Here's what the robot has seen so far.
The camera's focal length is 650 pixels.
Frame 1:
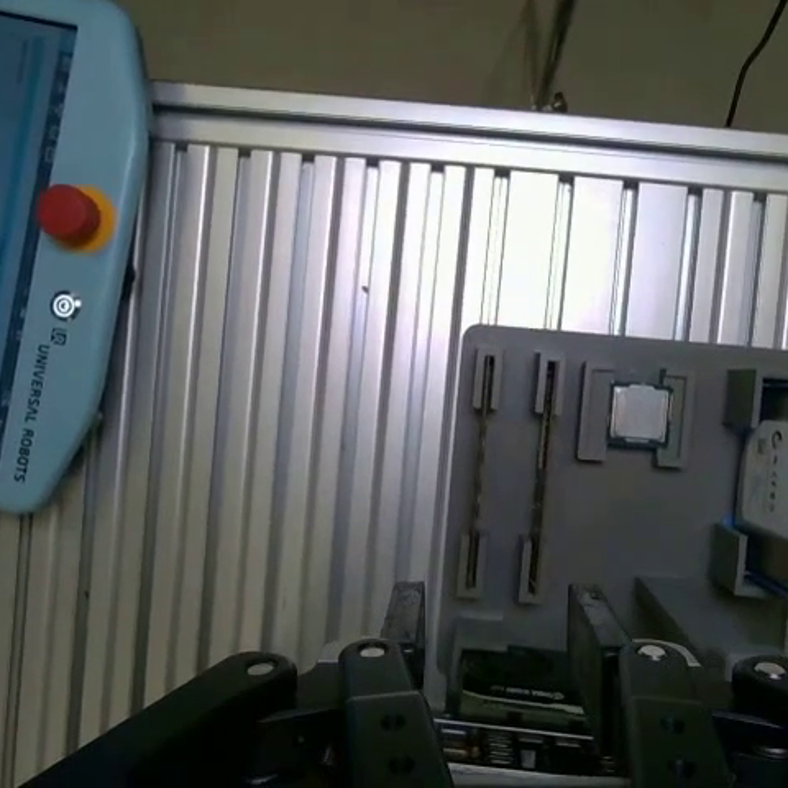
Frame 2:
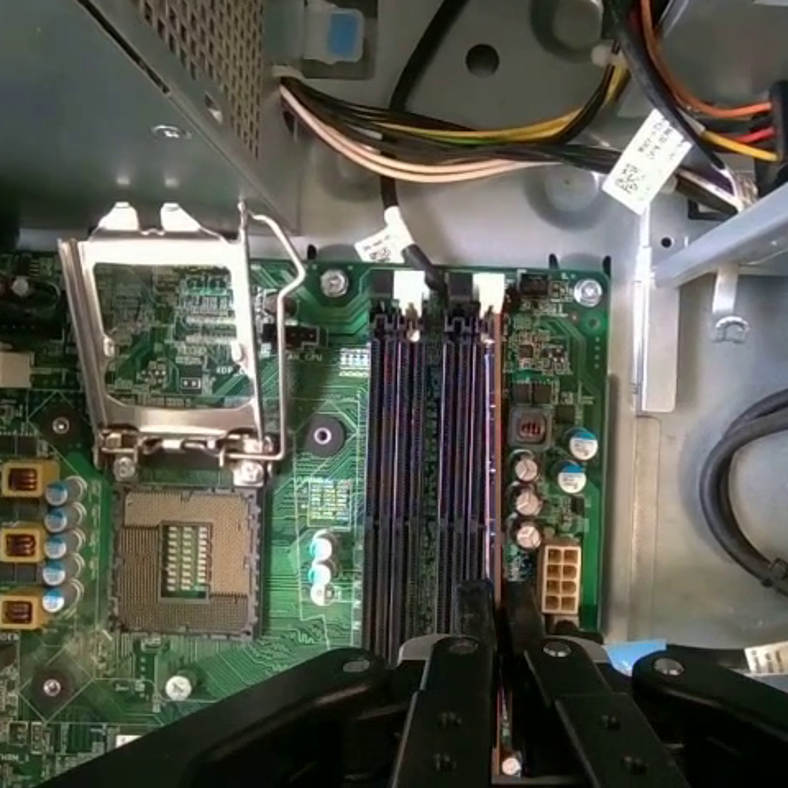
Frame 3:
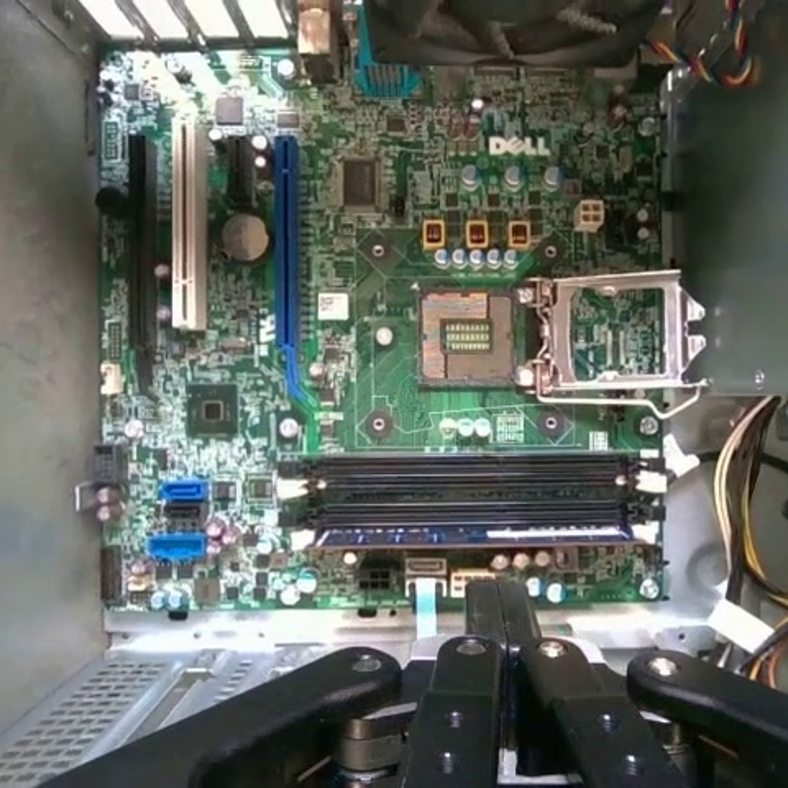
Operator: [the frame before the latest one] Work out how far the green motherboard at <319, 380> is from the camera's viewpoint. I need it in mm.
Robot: 185 millimetres from the camera.
